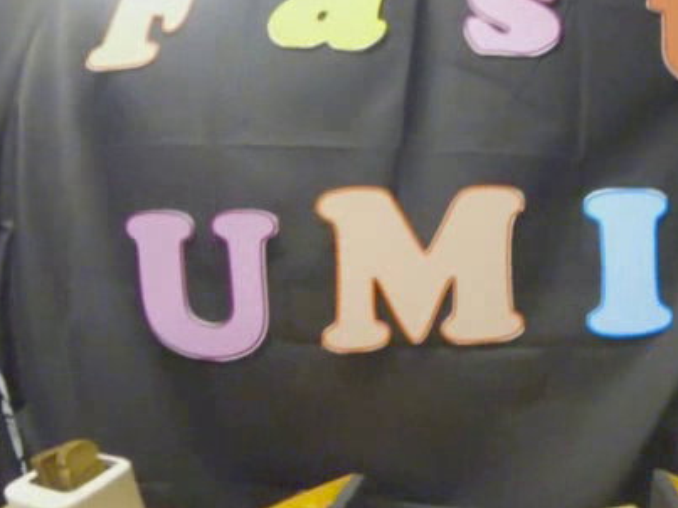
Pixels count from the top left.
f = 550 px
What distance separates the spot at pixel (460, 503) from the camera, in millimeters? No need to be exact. Approximately 892 mm.
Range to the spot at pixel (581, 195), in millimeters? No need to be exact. Approximately 861 mm.
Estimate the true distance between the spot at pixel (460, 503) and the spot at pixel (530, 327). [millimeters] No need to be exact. Approximately 400 mm.
